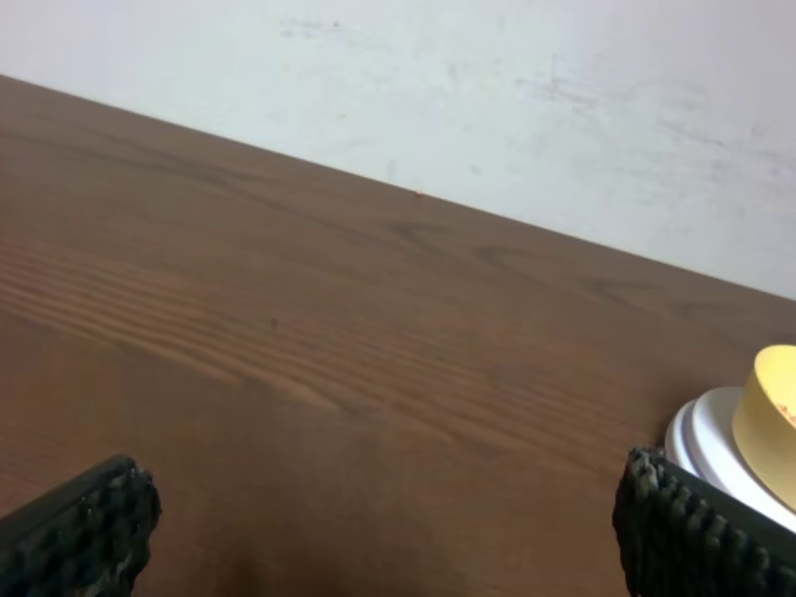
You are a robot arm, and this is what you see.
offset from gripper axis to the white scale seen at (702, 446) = 18.3 centimetres right, 14.3 centimetres down.
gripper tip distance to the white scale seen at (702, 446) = 29.0 centimetres.
